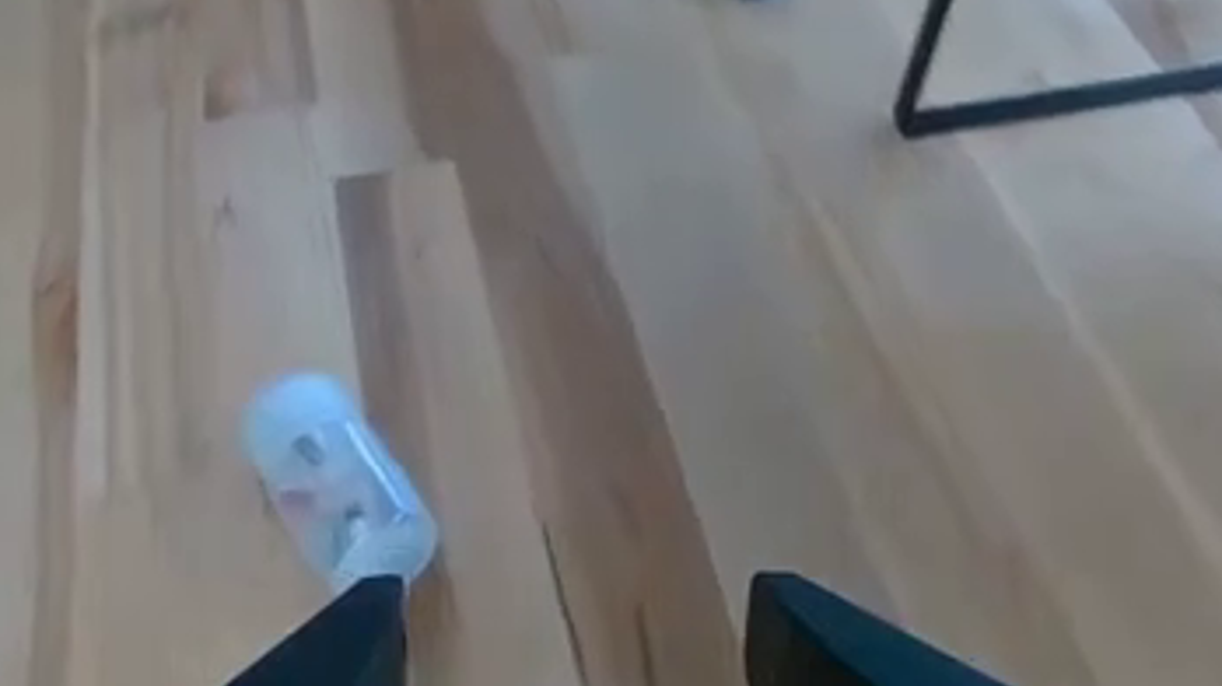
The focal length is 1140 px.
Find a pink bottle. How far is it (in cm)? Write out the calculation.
Location: (344, 488)
Opposite edges: (269, 387), (396, 576)
Apparent size = sqrt((396 - 269)^2 + (576 - 387)^2) = 228 px
True size ≈ 6.3 cm
Distance = focal length * true size / apparent size = 1140 * 6.3 / 228 = 31.5 cm
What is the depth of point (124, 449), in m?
0.339
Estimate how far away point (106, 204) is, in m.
0.395
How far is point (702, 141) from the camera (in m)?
0.405
